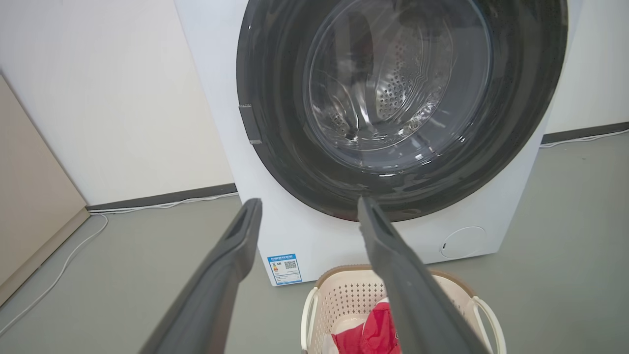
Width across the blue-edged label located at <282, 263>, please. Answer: approximately 6.7 centimeters
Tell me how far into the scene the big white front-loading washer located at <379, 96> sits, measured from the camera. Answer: approximately 42.6 centimeters
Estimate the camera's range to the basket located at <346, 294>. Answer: approximately 53.7 centimeters
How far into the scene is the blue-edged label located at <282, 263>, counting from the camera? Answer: approximately 58.6 centimeters
